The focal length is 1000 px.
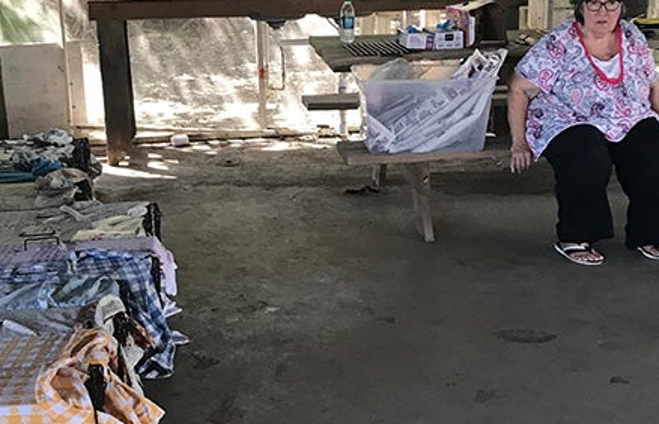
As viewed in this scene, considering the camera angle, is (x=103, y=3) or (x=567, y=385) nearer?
(x=567, y=385)

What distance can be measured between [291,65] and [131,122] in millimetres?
1355

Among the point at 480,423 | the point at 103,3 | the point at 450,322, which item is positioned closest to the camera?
the point at 480,423

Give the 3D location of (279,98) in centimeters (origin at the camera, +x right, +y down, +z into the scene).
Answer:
(-38, -86, 758)

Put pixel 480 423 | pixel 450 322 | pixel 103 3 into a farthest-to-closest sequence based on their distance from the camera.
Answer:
pixel 103 3 → pixel 450 322 → pixel 480 423

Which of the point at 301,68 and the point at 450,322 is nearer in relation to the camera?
the point at 450,322

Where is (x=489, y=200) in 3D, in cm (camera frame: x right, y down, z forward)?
(88, -6, 550)

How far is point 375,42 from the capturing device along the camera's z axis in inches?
220

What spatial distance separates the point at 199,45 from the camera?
7.44m

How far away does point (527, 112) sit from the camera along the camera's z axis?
15.3 feet

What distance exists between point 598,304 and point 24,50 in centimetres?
463

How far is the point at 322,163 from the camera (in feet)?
21.3

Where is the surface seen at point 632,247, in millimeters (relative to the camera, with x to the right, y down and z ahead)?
(1390, 162, 4574)

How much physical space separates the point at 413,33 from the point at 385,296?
1.63m

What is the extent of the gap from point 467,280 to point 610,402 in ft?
3.89

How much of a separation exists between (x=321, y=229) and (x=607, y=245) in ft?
4.60

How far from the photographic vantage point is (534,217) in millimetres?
5166

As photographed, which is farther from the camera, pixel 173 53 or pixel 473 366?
pixel 173 53

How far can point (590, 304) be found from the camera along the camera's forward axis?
158 inches

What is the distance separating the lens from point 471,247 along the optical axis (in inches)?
186

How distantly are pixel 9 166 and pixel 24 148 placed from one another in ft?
1.18

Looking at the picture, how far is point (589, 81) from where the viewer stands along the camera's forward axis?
4549 millimetres

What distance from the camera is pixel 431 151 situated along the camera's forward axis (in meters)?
4.74
